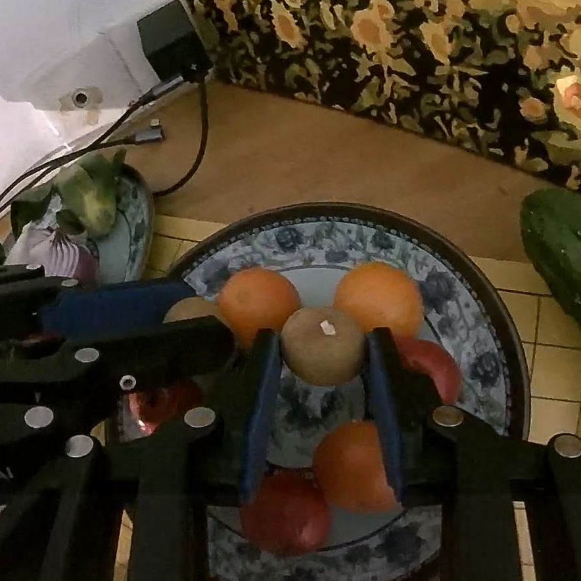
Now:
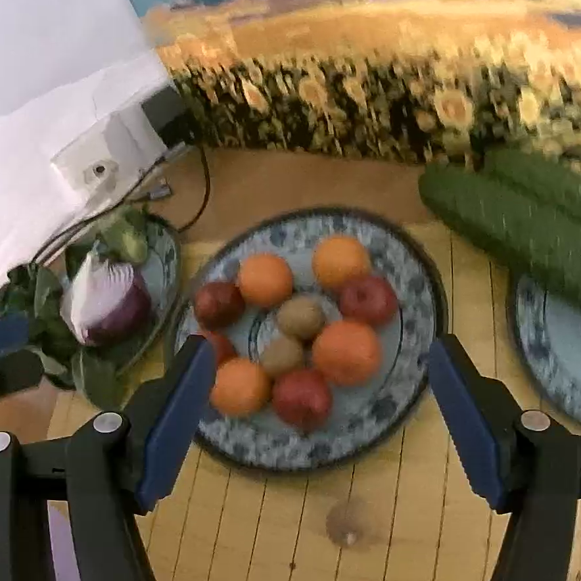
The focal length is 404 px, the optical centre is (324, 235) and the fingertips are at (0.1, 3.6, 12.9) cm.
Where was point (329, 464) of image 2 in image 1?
out of view
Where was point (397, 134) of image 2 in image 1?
[485, 116]
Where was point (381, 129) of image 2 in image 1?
[462, 103]
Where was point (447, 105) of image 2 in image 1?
[572, 94]
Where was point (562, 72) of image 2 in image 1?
out of view
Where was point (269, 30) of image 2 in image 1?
out of view
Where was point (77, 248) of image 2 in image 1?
[27, 205]
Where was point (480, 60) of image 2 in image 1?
out of view
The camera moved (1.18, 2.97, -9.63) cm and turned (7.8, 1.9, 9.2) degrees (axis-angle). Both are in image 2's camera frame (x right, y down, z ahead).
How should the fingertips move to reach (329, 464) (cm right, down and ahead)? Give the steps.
In image 1: out of view, so can't triangulate
Estimated depth ≈ 17.3 cm
Right of the camera ≈ 0.2 cm
Down from the camera ≈ 11.1 cm
From the fingertips = (right, down, depth) - fingertips = (0.2, 11.1, 17.3) - (0.1, 3.6, 12.9) = (0.1, 7.5, 4.4) cm
Between the fingers? no
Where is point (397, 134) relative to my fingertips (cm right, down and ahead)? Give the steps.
In image 1: (485, 116)
Lens distortion: too large to triangulate
Estimated depth ≈ 29.7 cm
Right of the camera ≈ 5.6 cm
Down from the camera ≈ -7.7 cm
From the fingertips = (right, down, depth) - fingertips = (5.6, -7.7, 29.7) - (0.1, 3.6, 12.9) = (5.5, -11.3, 16.8) cm
Between the fingers? no
